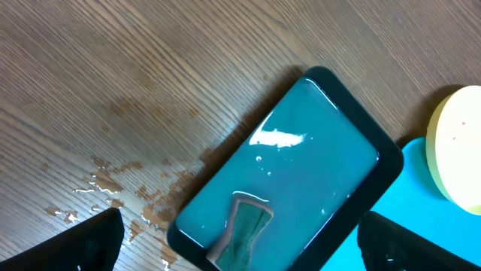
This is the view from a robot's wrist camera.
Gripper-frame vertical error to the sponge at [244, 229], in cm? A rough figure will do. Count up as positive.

-16

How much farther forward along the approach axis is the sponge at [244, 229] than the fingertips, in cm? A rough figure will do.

14

